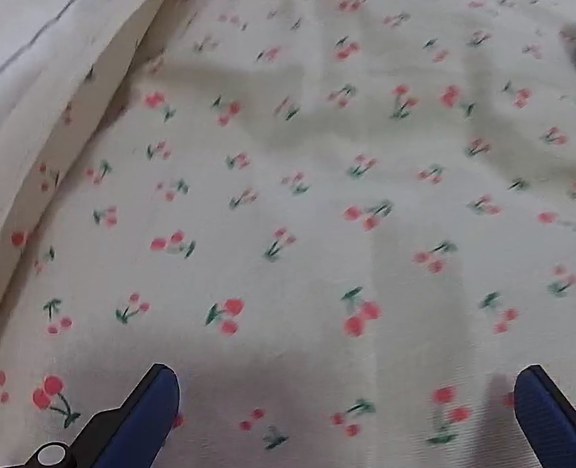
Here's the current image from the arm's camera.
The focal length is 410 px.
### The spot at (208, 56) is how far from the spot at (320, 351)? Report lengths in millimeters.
I get 160 millimeters.

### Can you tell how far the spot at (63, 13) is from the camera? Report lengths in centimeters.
18.6 centimeters or so.

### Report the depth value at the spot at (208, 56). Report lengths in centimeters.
I'd say 20.3 centimeters.

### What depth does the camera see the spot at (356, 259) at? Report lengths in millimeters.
Somewhere near 145 millimeters.

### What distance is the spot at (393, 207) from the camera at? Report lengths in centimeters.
Looks like 16.2 centimeters.

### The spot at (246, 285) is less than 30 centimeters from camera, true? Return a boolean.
true

